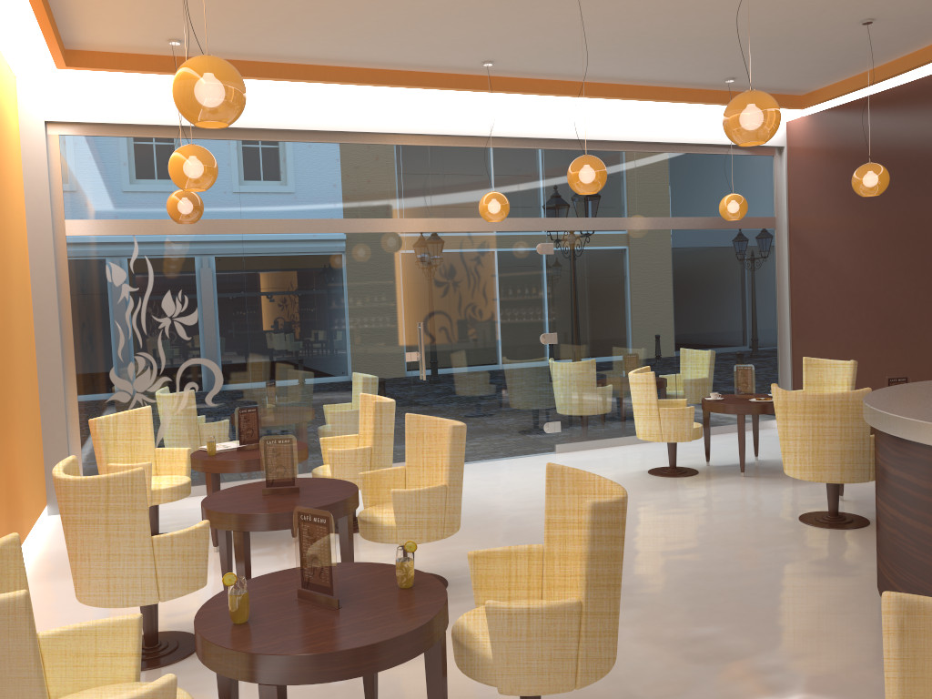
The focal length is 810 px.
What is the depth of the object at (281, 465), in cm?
459.2
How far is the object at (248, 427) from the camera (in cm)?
618.3
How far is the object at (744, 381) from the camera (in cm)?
787.8
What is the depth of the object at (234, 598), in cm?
267.9
